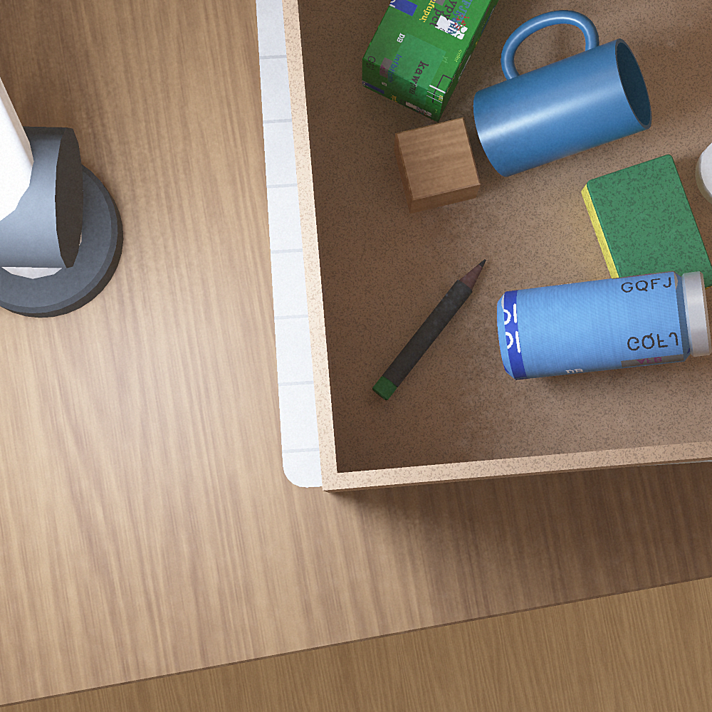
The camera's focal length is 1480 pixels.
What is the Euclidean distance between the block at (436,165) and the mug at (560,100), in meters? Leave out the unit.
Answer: 0.103
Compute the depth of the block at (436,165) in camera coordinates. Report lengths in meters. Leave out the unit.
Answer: 1.094
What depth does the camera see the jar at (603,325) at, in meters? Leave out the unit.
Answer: 1.044
